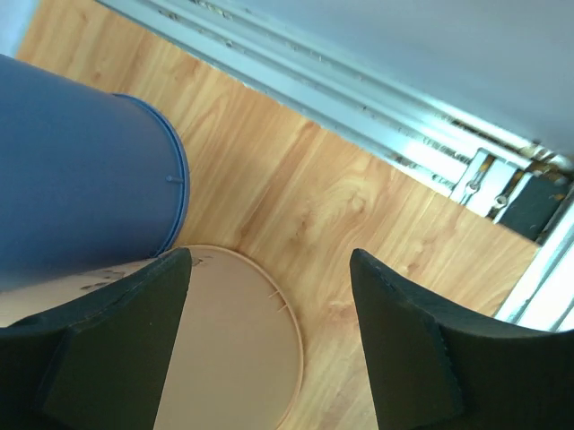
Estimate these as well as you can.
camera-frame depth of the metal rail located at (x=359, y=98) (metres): 0.386
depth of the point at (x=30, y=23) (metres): 0.505
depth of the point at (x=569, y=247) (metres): 0.311
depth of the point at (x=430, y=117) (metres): 0.364
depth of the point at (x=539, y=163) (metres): 0.340
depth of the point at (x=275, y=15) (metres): 0.406
